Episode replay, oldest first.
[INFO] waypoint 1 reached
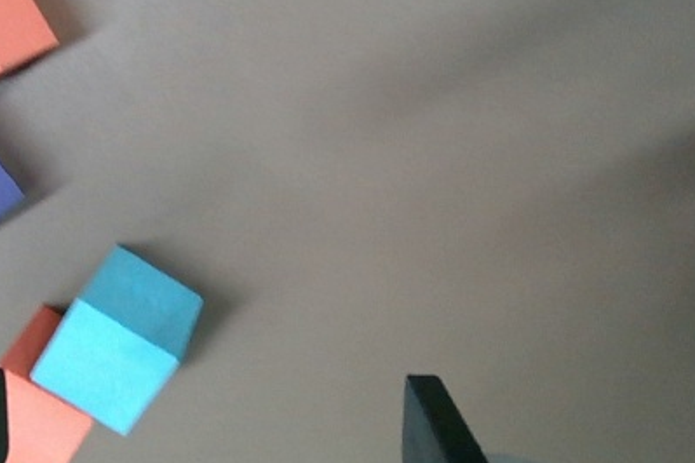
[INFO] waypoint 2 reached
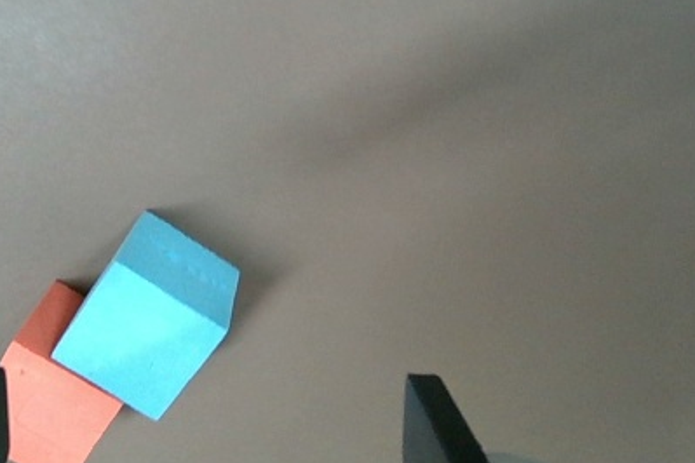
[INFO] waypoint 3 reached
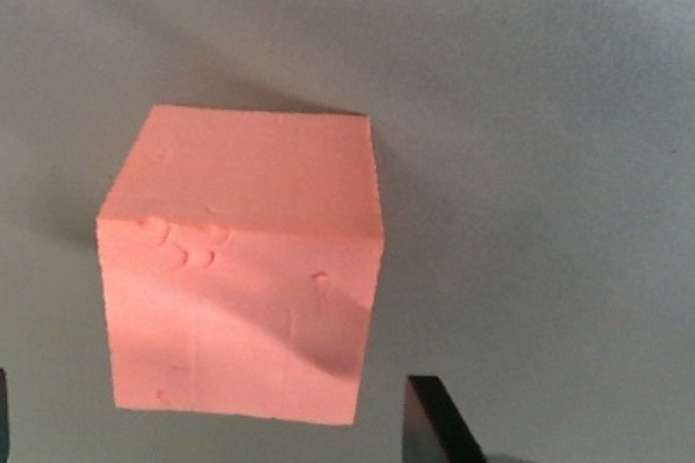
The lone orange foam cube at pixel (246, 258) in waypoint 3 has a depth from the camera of 149 mm.
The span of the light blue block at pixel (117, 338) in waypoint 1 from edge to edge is 61 mm.
